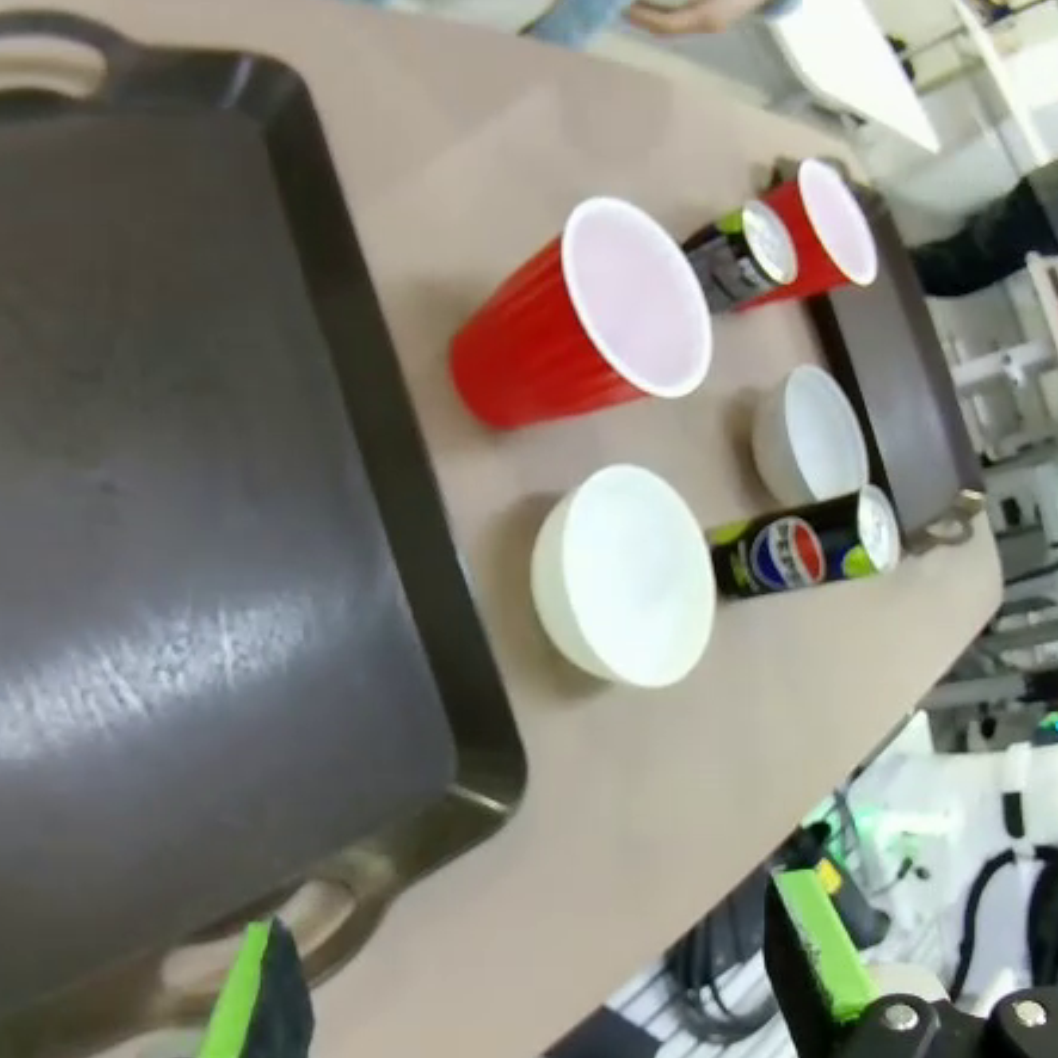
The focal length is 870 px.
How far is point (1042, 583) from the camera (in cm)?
213.4
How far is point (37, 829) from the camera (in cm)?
26.6
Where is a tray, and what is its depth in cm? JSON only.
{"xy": [122, 657], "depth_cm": 29.9}
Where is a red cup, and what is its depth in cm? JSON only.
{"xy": [536, 347], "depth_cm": 37.5}
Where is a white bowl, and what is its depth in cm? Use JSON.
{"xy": [622, 581], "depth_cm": 43.8}
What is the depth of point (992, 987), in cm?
96.6
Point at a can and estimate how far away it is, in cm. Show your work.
Location: (844, 538)
Opposite edges: (795, 508), (816, 584)
Apparent size = √((816 − 795)² + (584 − 508)²) = 79 px
Physical size ≈ 4.6 cm
Depth = focal length × physical size / apparent size = 870 × 4.6 / 79 = 50.7 cm
